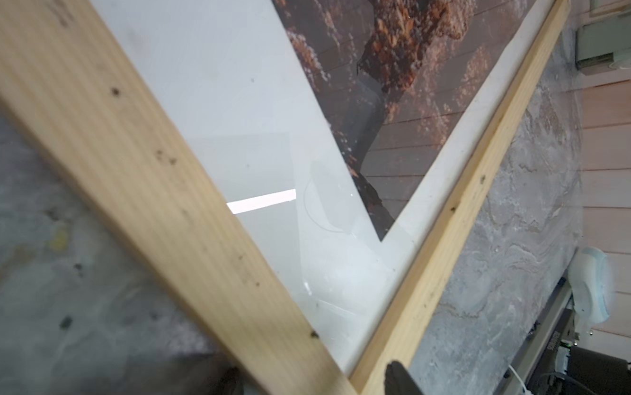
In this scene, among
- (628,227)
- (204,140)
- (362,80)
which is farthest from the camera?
(628,227)

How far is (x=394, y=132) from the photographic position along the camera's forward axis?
0.487 feet

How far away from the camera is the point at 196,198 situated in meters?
0.081

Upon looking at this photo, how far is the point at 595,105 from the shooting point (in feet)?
1.860

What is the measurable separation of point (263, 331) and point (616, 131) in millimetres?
718

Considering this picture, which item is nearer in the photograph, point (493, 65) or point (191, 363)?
point (191, 363)

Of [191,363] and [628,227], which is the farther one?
[628,227]

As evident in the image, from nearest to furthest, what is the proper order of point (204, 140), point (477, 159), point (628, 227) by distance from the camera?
1. point (204, 140)
2. point (477, 159)
3. point (628, 227)

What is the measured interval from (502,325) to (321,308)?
22.6cm

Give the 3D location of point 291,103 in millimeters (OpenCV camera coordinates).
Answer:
(-8, -29, 106)

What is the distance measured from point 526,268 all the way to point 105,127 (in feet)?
1.195

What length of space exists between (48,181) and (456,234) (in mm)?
177

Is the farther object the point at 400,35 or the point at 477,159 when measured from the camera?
the point at 477,159

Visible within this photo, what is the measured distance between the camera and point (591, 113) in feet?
1.878

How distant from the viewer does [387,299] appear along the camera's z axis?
14.6cm

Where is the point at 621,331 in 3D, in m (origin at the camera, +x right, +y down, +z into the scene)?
(0.565, 0.230, 0.589)

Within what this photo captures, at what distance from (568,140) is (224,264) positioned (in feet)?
1.743

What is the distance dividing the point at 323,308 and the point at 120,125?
0.283 ft

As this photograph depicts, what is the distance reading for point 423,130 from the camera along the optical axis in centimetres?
16.7

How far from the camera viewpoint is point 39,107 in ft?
0.203

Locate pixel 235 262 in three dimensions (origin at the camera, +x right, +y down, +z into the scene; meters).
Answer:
(-0.022, 0.017, 0.089)

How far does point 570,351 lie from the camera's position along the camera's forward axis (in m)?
0.378

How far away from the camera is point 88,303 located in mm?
72
